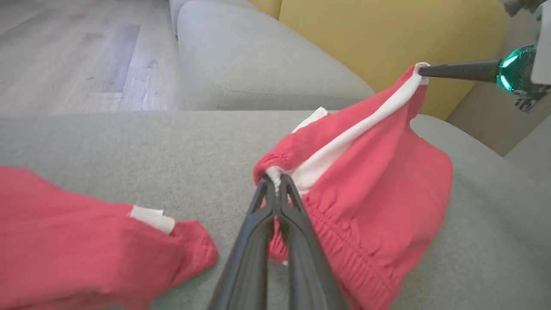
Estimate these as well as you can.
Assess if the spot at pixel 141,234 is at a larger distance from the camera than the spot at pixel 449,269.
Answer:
no
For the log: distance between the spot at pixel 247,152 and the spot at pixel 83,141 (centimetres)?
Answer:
17.2
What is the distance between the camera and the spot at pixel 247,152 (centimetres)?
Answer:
24.4
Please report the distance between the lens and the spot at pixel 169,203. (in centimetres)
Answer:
17.3
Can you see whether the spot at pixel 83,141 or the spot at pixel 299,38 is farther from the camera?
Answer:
spot at pixel 299,38
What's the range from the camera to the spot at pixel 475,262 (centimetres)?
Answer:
20.2
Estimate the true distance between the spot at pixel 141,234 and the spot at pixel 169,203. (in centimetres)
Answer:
7.0
